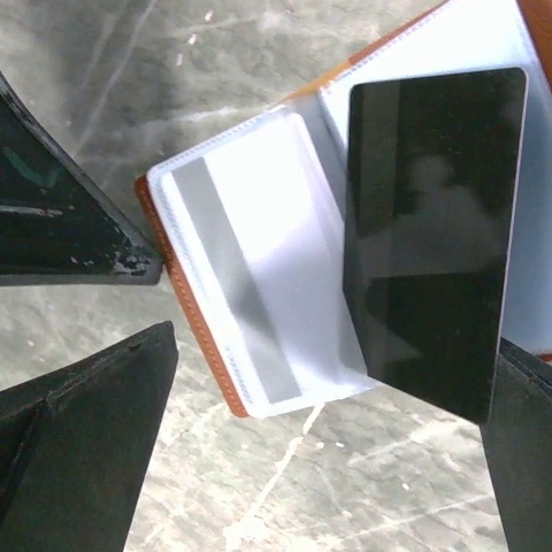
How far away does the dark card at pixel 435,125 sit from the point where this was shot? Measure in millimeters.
About 123 millimeters.
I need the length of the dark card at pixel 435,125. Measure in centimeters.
around 8.6 centimeters
